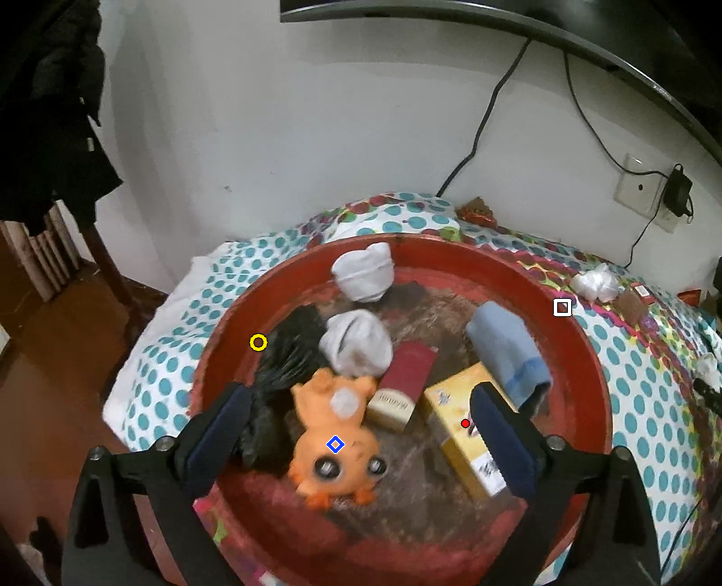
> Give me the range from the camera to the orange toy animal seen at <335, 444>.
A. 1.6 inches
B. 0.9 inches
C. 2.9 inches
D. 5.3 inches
D
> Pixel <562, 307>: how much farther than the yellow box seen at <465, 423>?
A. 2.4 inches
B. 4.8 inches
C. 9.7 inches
A
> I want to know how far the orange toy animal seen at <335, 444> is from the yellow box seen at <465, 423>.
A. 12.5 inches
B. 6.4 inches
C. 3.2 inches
C
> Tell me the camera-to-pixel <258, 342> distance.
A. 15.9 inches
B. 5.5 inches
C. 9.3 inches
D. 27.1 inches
C
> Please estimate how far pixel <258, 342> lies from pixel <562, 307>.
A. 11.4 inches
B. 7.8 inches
A
